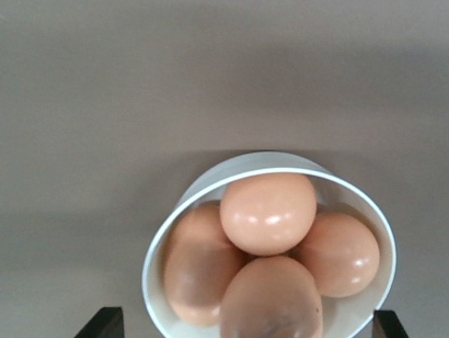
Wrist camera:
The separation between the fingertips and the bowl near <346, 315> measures 7 centimetres.
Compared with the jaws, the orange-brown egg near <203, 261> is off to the left.
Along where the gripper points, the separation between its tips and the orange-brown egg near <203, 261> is 3 centimetres.
